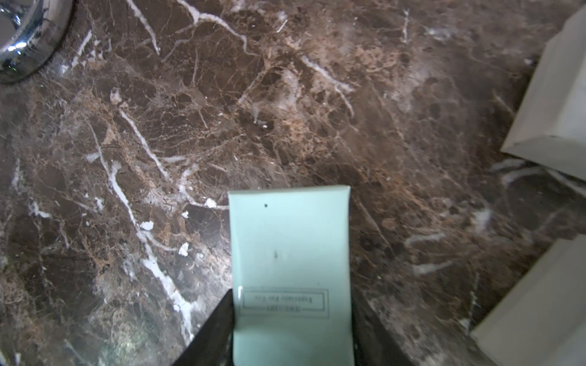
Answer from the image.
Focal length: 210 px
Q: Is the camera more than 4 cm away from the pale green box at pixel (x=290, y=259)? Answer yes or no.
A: Yes.
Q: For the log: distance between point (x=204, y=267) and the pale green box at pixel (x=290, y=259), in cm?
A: 10.6 cm.
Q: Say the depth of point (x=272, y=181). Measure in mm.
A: 153 mm.
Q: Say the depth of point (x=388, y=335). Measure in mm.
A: 66 mm.
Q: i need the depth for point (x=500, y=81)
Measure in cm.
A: 13.3 cm.
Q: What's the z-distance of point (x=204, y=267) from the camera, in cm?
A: 15.5 cm.
